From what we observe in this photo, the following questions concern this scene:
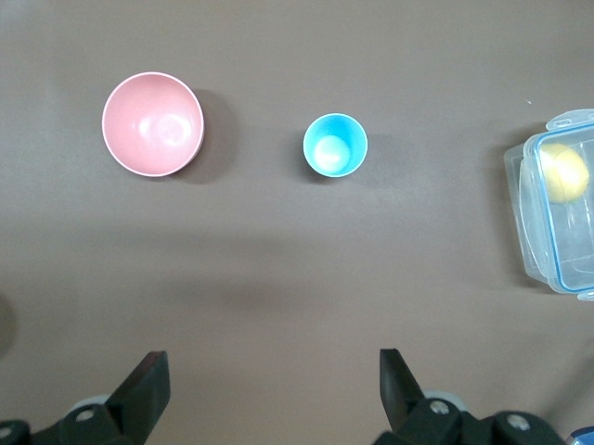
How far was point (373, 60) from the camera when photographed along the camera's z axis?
502 millimetres

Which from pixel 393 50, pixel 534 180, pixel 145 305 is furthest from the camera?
pixel 145 305

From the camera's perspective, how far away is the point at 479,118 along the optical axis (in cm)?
50.1

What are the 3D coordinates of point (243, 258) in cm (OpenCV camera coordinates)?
(-8.1, 5.0, 52.4)

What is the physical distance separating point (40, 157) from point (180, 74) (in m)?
0.24

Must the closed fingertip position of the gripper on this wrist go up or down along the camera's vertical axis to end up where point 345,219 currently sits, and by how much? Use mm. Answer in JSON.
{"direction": "up", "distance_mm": 67}

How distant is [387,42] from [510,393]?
538 mm

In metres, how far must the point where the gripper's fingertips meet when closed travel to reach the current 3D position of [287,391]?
0.41

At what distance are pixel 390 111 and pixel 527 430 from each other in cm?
47.0

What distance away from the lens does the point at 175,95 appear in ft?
1.59

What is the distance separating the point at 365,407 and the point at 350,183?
33.2cm

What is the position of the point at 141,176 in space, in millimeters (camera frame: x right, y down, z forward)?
(-231, -70, 525)

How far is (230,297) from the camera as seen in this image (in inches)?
20.75

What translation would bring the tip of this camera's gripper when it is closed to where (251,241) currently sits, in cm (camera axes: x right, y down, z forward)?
(-5.8, -3.4, 35.8)

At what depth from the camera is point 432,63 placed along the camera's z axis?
499 mm

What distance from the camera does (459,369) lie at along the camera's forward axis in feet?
1.71

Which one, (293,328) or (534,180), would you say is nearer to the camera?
(534,180)

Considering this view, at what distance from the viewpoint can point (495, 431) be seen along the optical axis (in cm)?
9.7

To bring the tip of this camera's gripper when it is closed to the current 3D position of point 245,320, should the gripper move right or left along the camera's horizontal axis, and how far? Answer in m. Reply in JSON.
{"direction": "left", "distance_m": 0.068}

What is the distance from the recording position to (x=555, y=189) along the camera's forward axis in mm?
454

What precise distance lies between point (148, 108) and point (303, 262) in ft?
1.01

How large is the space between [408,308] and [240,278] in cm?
24.8

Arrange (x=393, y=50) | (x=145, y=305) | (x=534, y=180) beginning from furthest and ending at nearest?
(x=145, y=305) → (x=393, y=50) → (x=534, y=180)

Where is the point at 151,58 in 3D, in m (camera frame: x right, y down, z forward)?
(-0.213, -0.238, 0.514)

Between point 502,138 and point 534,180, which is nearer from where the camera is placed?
point 534,180

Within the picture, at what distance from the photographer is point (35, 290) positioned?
1.766ft
